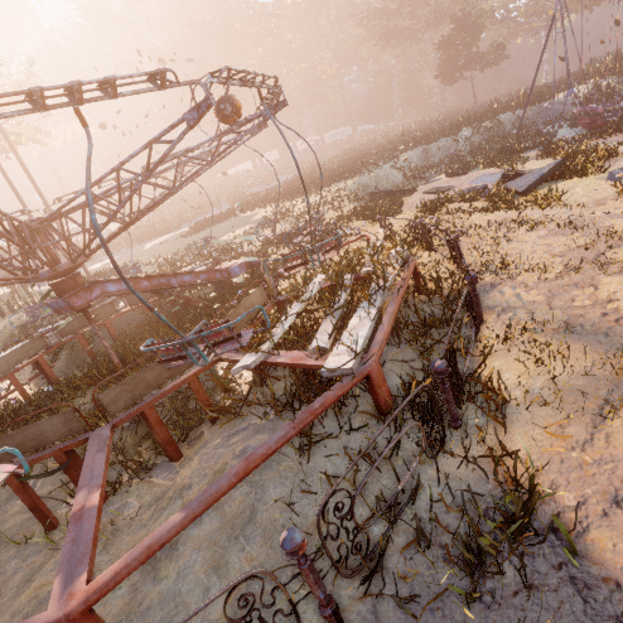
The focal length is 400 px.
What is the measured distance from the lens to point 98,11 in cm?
4883

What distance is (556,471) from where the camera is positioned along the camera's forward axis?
10.3 feet

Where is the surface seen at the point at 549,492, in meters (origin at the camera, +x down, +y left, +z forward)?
(1.39, -1.83, 3.03)

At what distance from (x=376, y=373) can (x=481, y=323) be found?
2.03 meters

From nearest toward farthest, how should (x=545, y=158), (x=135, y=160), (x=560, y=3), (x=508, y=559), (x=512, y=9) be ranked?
(x=508, y=559), (x=545, y=158), (x=560, y=3), (x=512, y=9), (x=135, y=160)

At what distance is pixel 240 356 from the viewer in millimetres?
5776

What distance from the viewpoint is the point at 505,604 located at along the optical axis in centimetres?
256

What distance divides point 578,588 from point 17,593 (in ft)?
19.7

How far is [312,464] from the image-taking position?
172 inches

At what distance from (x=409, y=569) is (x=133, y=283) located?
7.74 m

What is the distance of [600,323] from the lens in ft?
14.9

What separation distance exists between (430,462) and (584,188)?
9960 mm

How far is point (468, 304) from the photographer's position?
497 centimetres

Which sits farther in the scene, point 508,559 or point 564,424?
point 564,424

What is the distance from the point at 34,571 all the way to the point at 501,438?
5.83 meters

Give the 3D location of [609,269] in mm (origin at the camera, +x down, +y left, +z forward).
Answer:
(-597, -4220, 5462)

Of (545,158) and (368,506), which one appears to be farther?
(545,158)

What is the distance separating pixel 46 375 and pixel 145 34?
62.5m

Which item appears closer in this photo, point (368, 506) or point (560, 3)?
point (368, 506)

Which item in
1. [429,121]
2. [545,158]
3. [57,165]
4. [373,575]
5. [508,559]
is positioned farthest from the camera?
[57,165]

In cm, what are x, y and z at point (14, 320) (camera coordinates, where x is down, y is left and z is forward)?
(39, 1256, 1789)

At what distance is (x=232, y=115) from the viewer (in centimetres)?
652

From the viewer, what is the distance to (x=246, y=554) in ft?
12.6
